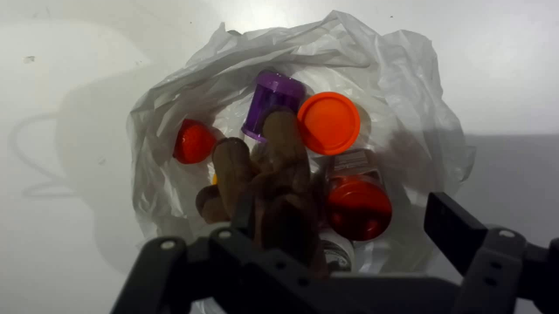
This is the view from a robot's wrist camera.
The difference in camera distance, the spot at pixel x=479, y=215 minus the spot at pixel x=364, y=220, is 9 cm.
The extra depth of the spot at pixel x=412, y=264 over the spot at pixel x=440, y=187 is 5 cm.
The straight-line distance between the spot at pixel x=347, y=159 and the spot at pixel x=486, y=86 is 14 cm.
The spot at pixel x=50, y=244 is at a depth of 42 cm.
